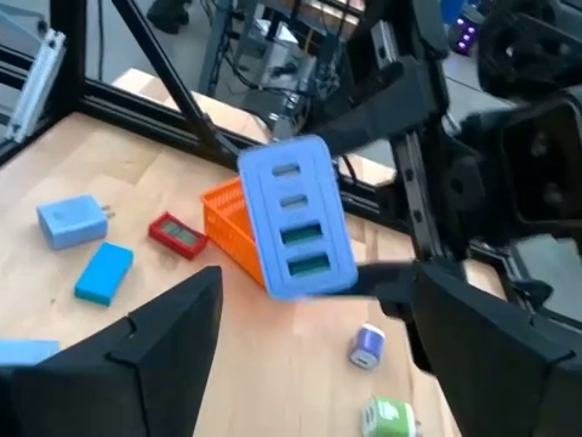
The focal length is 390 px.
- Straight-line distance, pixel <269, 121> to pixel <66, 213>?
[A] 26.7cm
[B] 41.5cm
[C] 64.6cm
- [B]
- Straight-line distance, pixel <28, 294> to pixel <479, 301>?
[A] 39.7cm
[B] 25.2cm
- [A]
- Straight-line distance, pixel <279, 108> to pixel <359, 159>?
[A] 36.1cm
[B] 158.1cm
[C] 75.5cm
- [B]
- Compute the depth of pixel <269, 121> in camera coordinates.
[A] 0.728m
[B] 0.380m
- [A]
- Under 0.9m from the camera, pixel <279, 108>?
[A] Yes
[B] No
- [B]
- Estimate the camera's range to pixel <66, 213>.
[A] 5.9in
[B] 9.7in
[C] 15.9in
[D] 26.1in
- [C]
